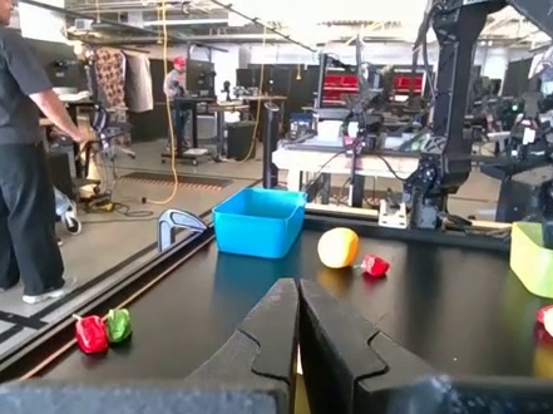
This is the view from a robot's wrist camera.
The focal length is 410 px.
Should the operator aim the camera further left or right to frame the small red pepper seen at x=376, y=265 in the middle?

right

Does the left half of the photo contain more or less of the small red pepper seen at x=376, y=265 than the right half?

less

